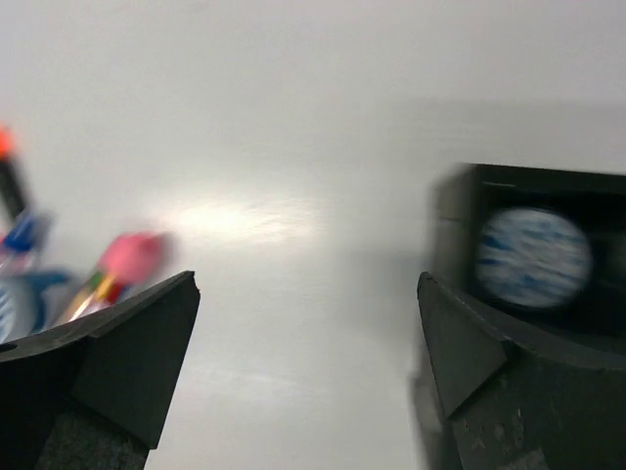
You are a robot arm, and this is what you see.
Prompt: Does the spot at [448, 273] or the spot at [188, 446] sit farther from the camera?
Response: spot at [188, 446]

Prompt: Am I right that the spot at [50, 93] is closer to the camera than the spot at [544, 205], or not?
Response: no

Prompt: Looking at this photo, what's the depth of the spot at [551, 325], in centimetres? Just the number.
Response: 20.2

